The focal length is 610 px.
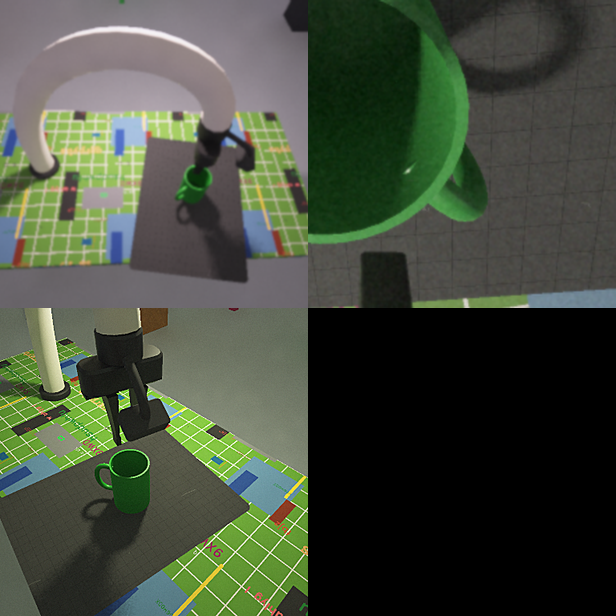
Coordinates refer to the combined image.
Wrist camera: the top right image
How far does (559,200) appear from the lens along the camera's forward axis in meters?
0.309

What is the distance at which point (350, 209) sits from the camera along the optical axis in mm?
178

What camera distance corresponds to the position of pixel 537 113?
11.19 inches

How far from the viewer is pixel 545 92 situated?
280mm

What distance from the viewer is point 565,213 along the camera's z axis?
0.313 m

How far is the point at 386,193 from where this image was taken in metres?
0.180

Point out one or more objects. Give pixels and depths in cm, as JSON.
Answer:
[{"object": "mug", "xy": [326, 91], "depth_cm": 25.7}]
